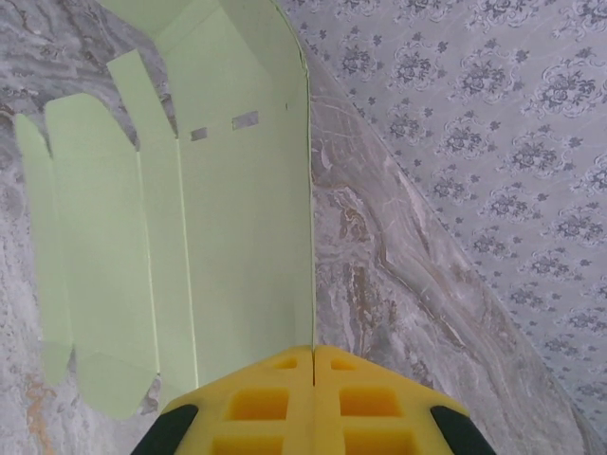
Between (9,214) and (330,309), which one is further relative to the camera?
(330,309)

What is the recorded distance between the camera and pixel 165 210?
0.22 meters

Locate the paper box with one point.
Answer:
(237, 237)

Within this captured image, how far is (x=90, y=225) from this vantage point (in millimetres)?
259

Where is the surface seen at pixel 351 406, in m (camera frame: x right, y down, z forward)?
(0.008, 0.034, 0.071)

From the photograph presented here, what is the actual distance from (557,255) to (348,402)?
0.57 m

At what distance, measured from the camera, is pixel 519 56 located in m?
0.40

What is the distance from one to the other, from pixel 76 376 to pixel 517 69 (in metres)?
0.53

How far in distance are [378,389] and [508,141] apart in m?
0.48

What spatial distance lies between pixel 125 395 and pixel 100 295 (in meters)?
0.07

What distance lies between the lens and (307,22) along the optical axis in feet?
1.72

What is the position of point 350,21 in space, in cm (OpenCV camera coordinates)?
(5.6, -27.2, 48.6)

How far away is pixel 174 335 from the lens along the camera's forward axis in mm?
224

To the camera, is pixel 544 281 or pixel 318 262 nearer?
pixel 318 262

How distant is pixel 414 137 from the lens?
21.30 inches

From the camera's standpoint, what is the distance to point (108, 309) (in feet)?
0.85

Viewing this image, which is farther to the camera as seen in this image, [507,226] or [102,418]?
[507,226]

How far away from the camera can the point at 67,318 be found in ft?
0.94
